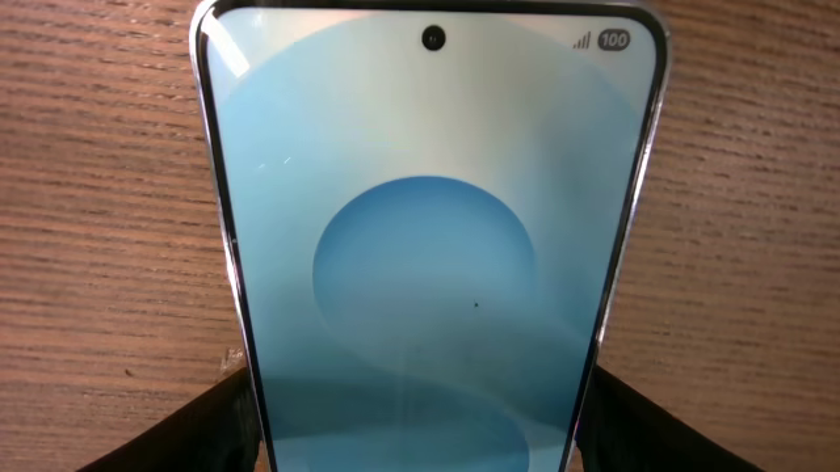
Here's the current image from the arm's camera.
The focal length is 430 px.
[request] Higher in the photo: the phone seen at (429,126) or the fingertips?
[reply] The phone seen at (429,126).
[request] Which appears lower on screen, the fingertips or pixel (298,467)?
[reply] Pixel (298,467).
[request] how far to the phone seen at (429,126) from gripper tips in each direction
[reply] 0.2 cm to the right, then 5.8 cm up, then 0.2 cm back.
